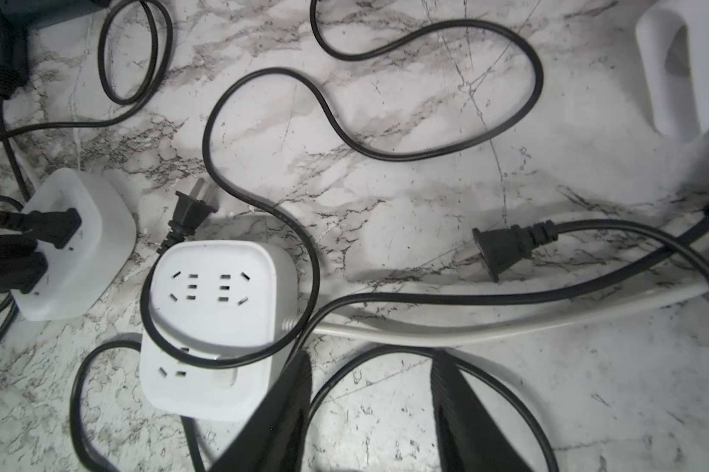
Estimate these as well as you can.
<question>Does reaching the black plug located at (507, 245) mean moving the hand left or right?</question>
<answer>right</answer>
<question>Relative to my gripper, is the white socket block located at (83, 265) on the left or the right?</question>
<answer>left</answer>
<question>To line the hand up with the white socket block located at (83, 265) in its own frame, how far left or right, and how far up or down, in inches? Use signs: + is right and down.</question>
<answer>[-8.7, 1.8]</answer>
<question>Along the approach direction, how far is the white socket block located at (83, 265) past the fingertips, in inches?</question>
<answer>4.4</answer>
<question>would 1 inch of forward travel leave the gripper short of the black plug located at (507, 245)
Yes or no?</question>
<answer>Yes.</answer>
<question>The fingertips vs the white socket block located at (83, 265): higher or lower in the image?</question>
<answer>Lower.</answer>
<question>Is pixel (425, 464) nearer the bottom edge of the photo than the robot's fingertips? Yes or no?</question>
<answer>Yes.</answer>
